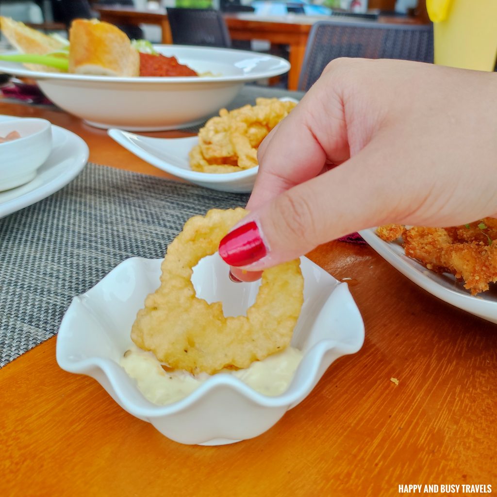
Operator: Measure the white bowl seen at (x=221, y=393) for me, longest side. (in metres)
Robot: 0.102 metres, roughly.
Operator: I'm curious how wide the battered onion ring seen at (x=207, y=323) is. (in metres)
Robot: That'd be about 0.056 metres.
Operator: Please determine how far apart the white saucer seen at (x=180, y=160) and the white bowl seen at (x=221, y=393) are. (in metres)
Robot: Somewhere around 0.204 metres.
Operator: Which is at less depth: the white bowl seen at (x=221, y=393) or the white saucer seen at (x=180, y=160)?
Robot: Closer: the white bowl
